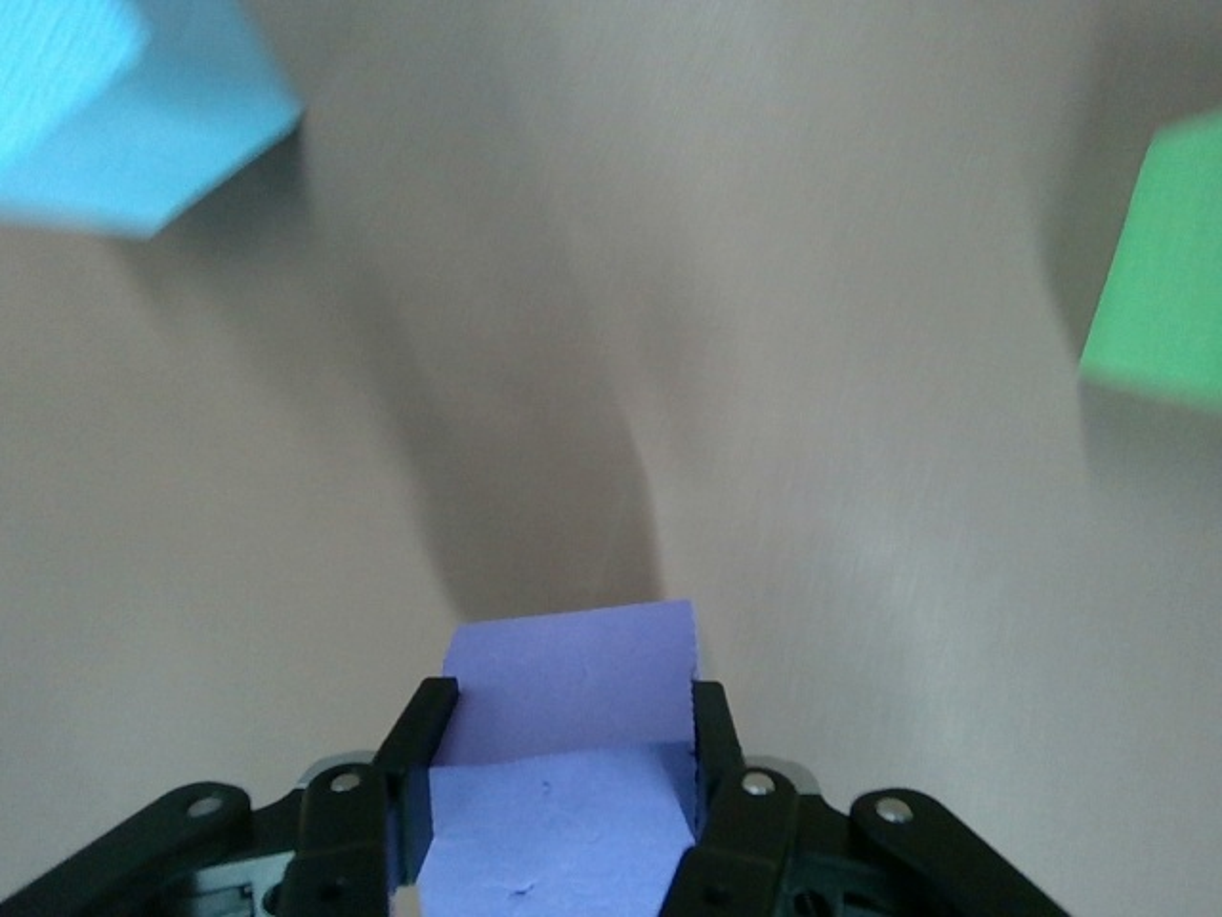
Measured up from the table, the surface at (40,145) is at 2.4 inches.
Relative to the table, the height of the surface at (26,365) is 0.0 inches.
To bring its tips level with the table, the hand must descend 2.9 inches.
